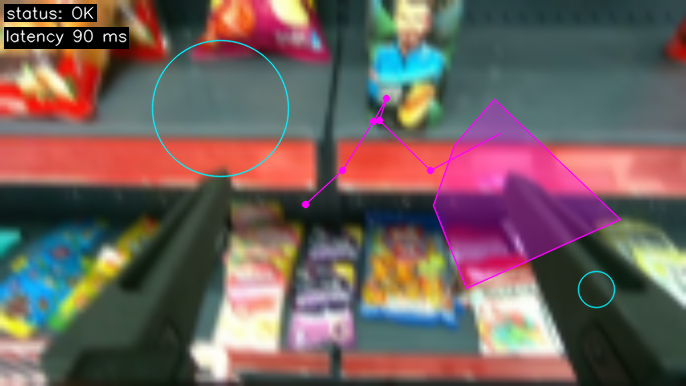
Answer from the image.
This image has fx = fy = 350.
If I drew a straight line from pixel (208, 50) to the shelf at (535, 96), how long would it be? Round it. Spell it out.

fourteen inches

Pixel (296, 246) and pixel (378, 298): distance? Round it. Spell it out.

seven inches

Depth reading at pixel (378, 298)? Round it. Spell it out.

twenty-three inches

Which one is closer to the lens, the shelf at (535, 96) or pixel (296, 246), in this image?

the shelf at (535, 96)

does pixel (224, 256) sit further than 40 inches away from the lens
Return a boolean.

false

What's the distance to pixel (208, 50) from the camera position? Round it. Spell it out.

sixteen inches

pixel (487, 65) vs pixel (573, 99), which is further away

pixel (487, 65)

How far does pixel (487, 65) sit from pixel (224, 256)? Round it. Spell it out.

twenty-one inches

